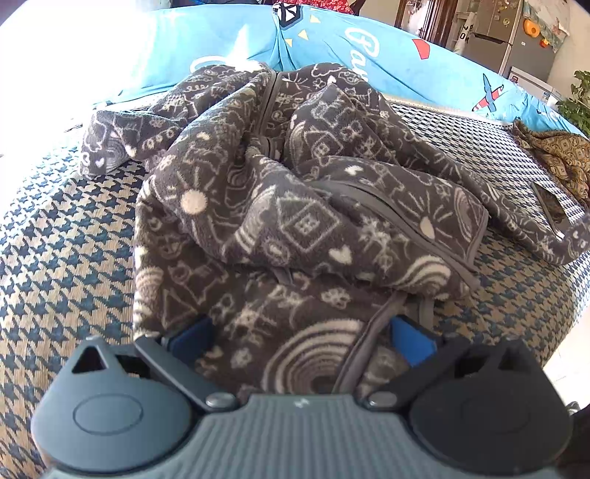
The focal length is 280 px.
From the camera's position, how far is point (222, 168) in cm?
17.9

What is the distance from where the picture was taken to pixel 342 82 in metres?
0.308

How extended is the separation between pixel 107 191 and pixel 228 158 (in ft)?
0.455

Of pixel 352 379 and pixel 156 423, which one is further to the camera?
pixel 352 379

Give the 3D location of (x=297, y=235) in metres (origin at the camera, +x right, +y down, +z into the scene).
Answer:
(-0.002, -0.010, 0.139)

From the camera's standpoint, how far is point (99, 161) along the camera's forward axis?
205mm

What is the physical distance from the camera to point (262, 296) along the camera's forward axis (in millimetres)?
145

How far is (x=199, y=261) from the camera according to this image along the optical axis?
0.154m

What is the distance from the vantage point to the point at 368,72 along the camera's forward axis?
18.85 inches

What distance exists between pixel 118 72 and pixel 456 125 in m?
0.681

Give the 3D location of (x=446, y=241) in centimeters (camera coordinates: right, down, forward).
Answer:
(9.8, -0.9, 16.7)

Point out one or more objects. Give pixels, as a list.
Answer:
- blue-and-cream houndstooth seat cover (63, 251)

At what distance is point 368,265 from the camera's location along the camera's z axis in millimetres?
139

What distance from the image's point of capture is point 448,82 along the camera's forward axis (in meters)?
0.542

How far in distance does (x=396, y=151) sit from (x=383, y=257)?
0.164m

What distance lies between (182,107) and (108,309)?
0.225 m

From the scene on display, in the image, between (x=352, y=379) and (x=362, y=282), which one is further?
(x=362, y=282)
